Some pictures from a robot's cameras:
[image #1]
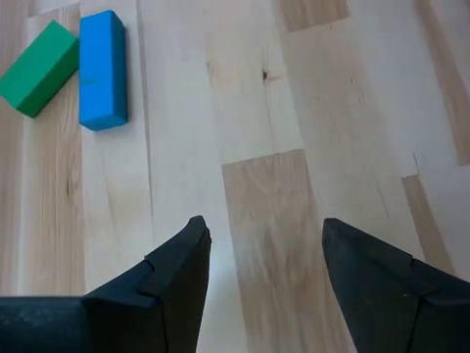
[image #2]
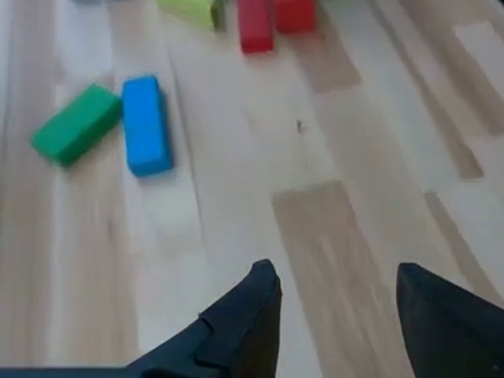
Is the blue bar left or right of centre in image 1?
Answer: left
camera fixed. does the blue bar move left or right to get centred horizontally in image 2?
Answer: right
